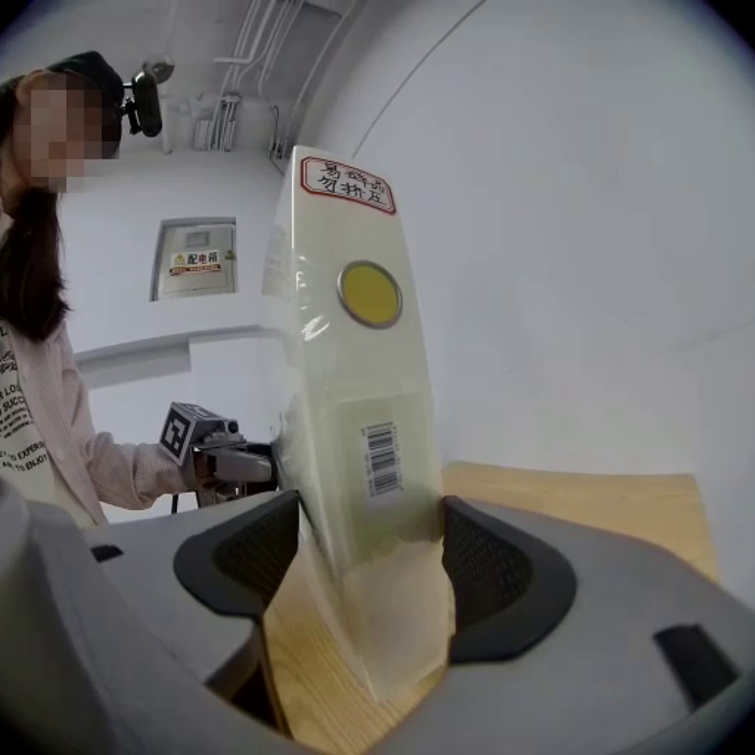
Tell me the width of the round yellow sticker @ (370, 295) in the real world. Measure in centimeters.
3.4 cm
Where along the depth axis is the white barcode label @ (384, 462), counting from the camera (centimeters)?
9.5 cm
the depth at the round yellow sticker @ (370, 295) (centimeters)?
9.8 cm
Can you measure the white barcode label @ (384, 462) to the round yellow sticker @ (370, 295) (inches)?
3.0 in
